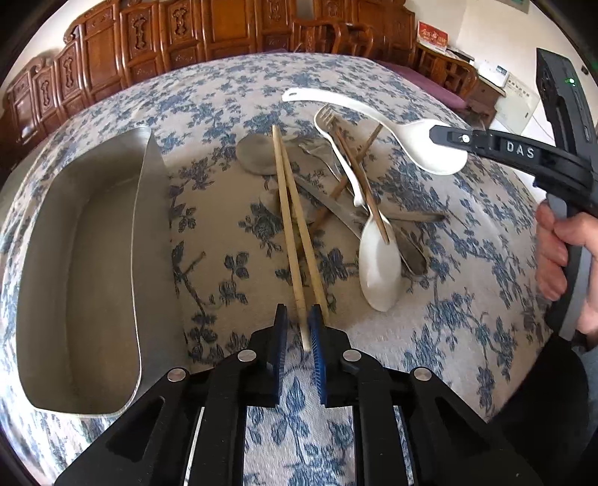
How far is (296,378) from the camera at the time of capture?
4.46 inches

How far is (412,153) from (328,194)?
0.086 meters

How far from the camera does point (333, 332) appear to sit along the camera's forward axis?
0.091 meters

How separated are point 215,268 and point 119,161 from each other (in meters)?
0.151

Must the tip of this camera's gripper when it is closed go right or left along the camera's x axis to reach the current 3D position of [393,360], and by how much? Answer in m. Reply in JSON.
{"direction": "right", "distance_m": 0.057}

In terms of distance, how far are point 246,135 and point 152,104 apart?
256 mm

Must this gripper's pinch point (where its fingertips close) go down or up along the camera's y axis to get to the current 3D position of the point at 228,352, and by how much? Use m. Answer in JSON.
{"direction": "down", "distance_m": 0.021}

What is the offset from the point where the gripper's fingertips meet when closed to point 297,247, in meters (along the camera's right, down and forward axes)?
(-0.001, -0.039, 0.021)

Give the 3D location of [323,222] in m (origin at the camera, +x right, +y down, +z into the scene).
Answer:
(0.018, -0.024, 0.166)

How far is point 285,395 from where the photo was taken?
10.8 cm

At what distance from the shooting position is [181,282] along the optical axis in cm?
13.6

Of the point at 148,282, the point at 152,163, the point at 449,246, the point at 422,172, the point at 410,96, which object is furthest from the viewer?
the point at 410,96

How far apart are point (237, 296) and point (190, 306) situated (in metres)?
0.031

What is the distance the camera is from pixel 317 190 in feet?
0.570

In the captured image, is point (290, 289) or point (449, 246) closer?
point (290, 289)

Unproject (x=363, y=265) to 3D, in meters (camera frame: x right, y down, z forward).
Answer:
(0.040, 0.007, 0.138)

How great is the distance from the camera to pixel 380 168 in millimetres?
204

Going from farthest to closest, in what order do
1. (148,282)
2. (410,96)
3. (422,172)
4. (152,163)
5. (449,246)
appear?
1. (410,96)
2. (422,172)
3. (449,246)
4. (152,163)
5. (148,282)

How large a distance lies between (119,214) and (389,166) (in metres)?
0.262

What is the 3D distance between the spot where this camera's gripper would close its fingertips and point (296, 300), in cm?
0.8

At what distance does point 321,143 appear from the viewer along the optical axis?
0.217 metres

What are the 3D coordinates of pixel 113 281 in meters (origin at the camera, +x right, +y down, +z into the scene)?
(-0.138, 0.020, 0.129)

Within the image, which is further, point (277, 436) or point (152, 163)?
point (152, 163)

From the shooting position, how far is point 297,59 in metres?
0.420

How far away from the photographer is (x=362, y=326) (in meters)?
0.130
